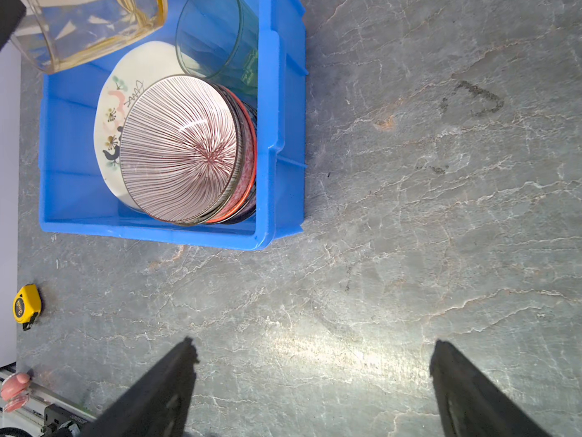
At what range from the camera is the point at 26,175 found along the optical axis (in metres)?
0.640

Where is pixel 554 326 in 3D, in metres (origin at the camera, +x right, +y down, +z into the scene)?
(0.212, 0.081, 0.212)

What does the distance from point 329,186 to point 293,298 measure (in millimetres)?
127

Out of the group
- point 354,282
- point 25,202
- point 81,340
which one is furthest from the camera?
point 25,202

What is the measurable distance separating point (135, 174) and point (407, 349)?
11.53 inches

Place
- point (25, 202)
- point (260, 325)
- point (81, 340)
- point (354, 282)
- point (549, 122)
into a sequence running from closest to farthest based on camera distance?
point (549, 122), point (354, 282), point (260, 325), point (81, 340), point (25, 202)

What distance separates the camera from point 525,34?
210 millimetres

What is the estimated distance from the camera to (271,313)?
0.343 meters

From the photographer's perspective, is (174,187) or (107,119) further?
(107,119)

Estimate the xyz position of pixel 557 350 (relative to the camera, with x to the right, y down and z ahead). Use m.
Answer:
(0.213, 0.099, 0.212)

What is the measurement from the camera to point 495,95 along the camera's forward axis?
0.223 m

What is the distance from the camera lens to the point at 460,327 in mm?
245

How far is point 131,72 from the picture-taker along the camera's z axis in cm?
38.4

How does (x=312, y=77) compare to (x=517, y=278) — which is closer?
(x=517, y=278)

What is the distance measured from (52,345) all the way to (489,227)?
0.759 m

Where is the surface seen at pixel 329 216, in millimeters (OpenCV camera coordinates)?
(43, -3, 302)

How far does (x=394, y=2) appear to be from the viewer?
260 mm

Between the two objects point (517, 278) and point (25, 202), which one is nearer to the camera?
point (517, 278)

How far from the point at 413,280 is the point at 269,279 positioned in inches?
6.43

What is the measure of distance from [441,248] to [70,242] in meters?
0.627

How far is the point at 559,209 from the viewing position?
20.6 centimetres

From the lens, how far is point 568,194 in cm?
20.2

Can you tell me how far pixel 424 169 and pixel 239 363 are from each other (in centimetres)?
30.7
